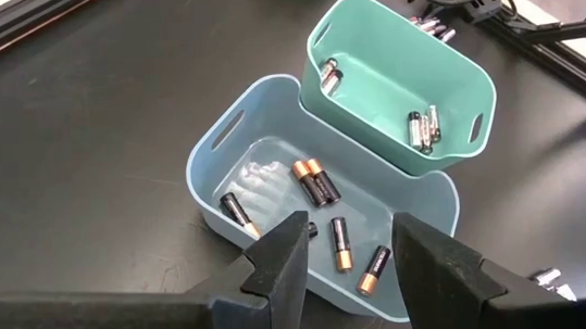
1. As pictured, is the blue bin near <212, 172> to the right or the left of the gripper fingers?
Left.
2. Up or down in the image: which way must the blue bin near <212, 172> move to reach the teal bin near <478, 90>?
Up.
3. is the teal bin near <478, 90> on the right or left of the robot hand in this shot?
Right.
